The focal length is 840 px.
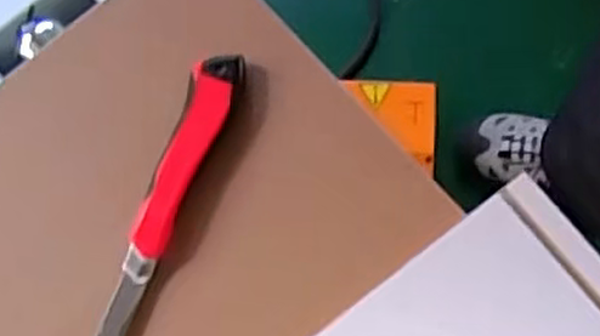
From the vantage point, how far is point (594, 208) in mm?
756

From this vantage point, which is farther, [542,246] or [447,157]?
[447,157]

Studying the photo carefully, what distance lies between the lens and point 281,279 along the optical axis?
0.593 metres

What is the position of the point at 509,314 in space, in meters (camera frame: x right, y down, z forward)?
(0.130, 0.091, 0.525)

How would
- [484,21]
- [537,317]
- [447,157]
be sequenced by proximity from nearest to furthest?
[537,317], [447,157], [484,21]

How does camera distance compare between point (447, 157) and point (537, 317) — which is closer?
point (537, 317)

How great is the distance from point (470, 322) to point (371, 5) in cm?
99.6

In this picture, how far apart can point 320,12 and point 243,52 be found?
87.0cm

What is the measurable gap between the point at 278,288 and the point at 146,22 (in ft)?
0.680

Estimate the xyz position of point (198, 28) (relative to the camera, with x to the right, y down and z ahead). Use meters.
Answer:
(-0.070, -0.097, 0.579)

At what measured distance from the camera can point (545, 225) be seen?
54.0 cm

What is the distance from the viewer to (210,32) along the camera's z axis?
1.907 feet

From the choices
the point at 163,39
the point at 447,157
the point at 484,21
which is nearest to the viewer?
the point at 163,39

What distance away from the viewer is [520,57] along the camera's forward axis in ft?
4.775

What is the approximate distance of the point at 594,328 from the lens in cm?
51.6

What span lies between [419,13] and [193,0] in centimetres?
92.3

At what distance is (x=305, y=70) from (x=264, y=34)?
3.9cm

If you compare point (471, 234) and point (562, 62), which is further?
point (562, 62)

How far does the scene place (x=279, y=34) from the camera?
1.949 ft

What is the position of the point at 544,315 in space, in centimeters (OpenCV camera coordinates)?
(15.1, 9.1, 52.2)

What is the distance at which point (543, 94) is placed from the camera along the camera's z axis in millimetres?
1461

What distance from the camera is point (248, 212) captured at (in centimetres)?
59.0

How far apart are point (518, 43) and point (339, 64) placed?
31.0 centimetres
